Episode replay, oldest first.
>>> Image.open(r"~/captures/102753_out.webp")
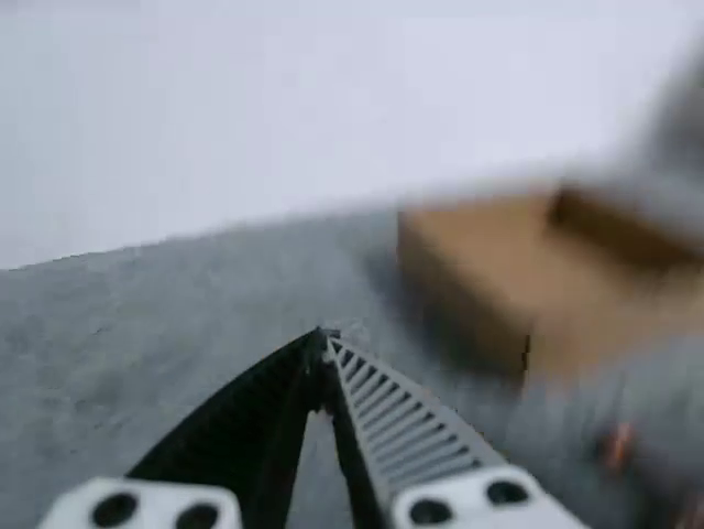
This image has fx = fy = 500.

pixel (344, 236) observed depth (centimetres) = 46.0
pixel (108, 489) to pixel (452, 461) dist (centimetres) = 5.5
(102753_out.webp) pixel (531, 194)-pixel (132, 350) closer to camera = pixel (132, 350)
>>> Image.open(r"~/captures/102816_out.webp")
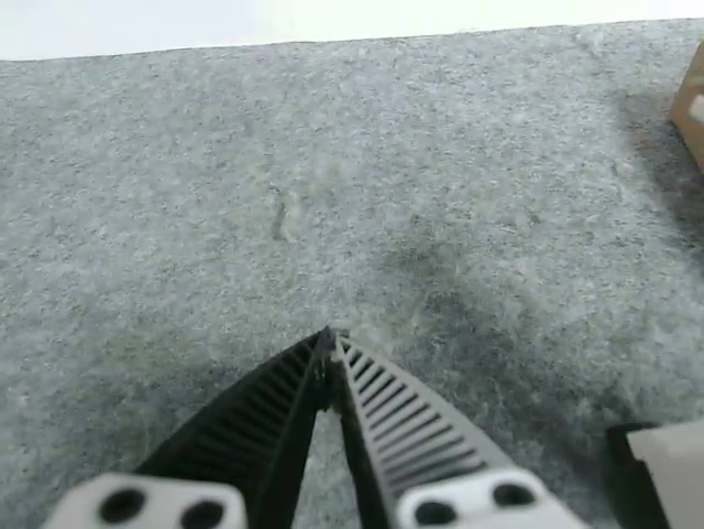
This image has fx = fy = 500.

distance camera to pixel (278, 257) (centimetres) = 26.3
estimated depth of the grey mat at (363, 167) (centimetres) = 30.0
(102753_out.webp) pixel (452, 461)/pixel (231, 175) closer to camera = pixel (452, 461)
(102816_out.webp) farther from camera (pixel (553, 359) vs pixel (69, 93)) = pixel (69, 93)
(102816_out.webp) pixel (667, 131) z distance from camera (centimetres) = 29.5
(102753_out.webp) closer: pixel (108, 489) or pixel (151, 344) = pixel (108, 489)
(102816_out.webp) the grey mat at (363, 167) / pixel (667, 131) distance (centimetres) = 18.1
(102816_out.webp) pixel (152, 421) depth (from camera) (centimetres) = 21.4
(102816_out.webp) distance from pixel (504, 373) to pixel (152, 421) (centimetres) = 15.2
